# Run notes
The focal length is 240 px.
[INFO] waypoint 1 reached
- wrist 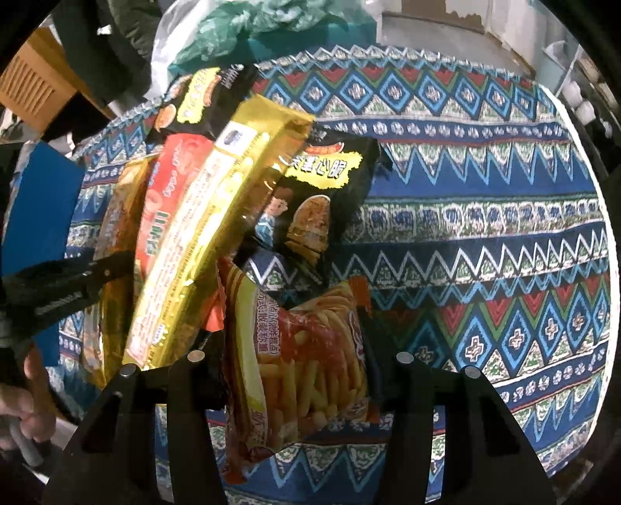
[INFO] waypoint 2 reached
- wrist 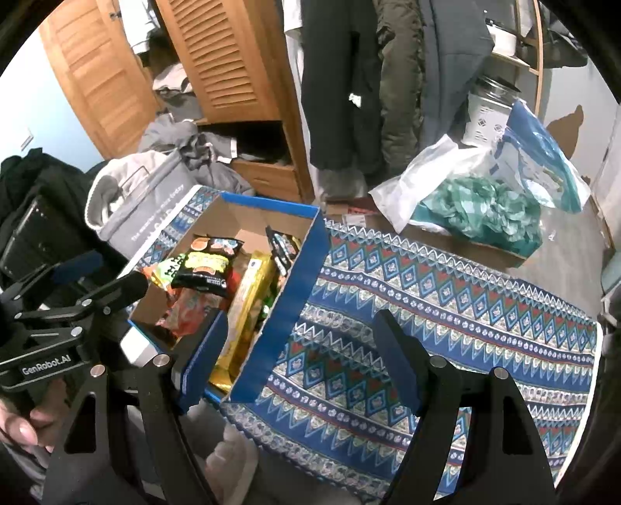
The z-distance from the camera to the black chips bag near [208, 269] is 0.319 meters.
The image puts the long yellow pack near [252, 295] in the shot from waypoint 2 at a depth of 0.329 meters.
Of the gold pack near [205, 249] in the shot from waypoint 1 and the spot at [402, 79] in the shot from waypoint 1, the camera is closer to the gold pack near [205, 249] in the shot from waypoint 1.
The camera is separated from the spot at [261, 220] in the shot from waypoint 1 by 0.133 meters.
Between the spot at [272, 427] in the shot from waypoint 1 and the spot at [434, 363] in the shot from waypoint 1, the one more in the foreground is the spot at [272, 427] in the shot from waypoint 1.
